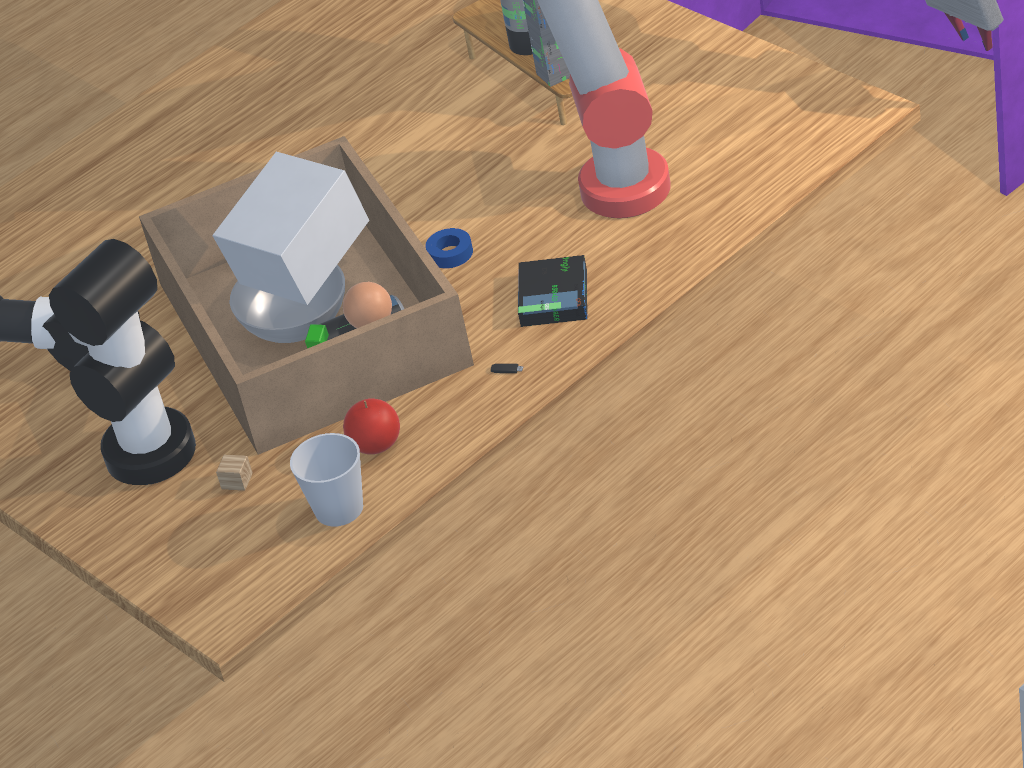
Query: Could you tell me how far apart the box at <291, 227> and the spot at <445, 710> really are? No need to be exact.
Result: 3 ft.
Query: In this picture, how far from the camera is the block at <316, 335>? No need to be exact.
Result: 11 ft.
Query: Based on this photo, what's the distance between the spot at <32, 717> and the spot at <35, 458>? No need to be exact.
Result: 2 ft.
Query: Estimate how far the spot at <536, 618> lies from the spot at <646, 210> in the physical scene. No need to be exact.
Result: 2 ft.
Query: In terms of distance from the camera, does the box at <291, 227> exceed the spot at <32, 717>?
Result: No.
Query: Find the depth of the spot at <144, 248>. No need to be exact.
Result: 12 ft.
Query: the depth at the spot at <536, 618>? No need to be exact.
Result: 13 ft.
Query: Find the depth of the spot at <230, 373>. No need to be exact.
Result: 11 ft.
